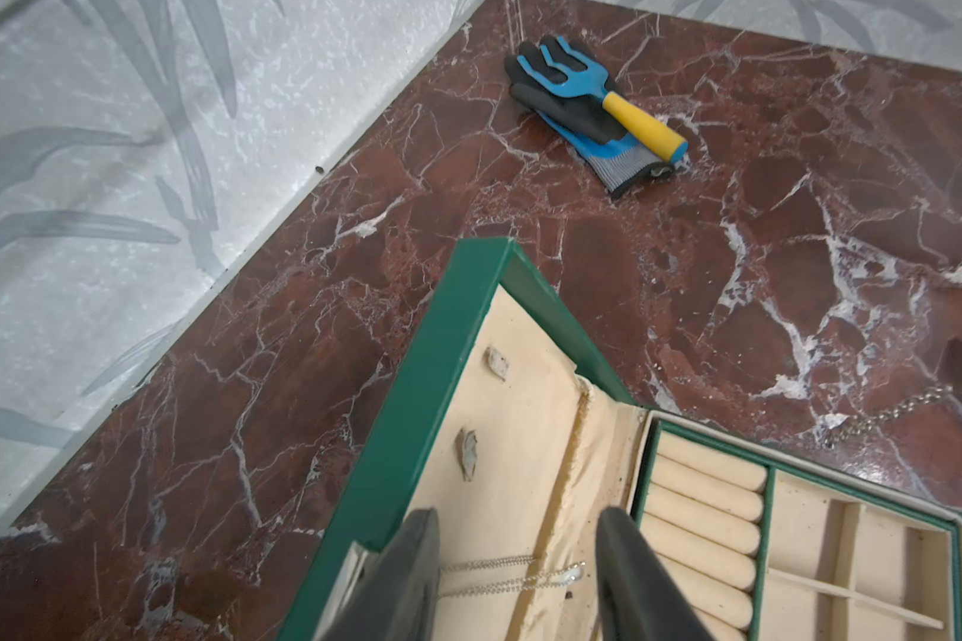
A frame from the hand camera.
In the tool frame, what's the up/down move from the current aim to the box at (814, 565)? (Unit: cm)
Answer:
Down 13.9 centimetres
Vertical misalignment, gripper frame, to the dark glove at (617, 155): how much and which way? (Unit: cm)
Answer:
Up 2.8 centimetres
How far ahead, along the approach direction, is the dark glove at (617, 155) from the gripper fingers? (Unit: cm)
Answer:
About 38.3 centimetres
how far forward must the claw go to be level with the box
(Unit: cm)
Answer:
About 7.6 centimetres
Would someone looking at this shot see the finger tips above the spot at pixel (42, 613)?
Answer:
Yes
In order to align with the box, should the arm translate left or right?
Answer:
Right
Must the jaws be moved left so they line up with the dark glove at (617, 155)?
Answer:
No
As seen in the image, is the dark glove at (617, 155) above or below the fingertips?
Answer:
Above
